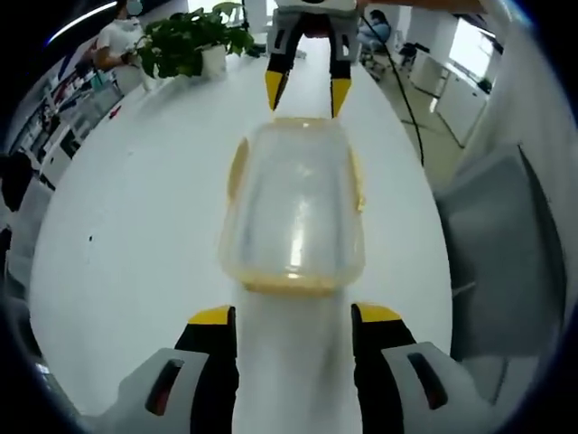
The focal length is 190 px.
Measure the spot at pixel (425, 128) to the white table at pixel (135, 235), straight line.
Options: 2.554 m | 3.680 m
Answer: 2.554 m
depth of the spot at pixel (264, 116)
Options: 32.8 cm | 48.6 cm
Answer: 32.8 cm
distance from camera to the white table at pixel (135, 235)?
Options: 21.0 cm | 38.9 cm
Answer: 21.0 cm
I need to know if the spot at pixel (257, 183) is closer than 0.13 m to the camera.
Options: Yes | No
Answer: No
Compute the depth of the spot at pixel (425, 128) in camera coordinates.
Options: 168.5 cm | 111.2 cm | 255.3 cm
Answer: 168.5 cm
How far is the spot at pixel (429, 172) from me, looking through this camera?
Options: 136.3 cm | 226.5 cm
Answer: 136.3 cm
